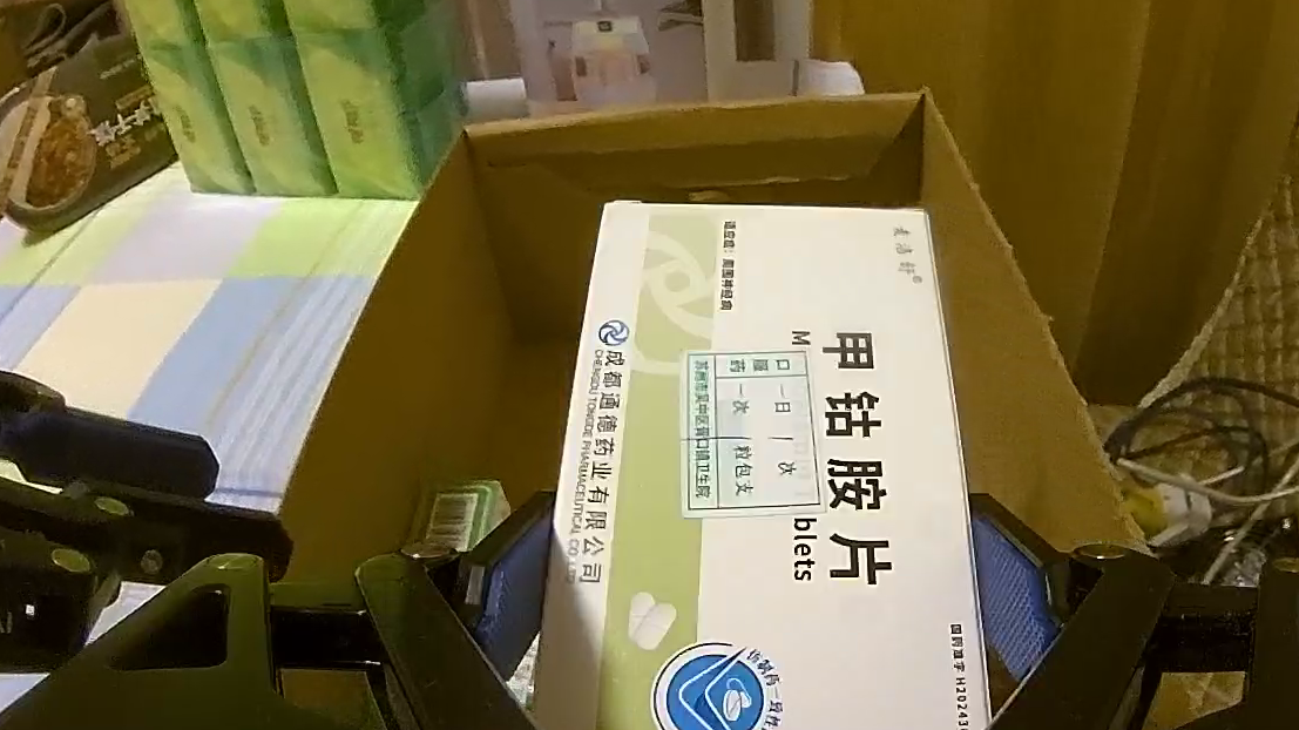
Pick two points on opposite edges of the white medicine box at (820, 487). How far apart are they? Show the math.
Actual size ≈ 6.3 cm
Edges: (558, 486), (966, 488)
Apparent size = √((966 - 558)² + (488 - 486)²) = 408 px
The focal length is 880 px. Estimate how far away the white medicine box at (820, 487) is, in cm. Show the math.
Distance = focal length × actual size / apparent size = 880 × 6.3 / 408 = 13.6 cm
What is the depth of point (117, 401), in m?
0.42
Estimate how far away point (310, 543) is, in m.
0.21
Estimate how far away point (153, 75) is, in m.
0.54
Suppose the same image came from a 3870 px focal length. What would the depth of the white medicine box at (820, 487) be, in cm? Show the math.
Distance = focal length × actual size / apparent size = 3870 × 6.3 / 408 = 59.8 cm
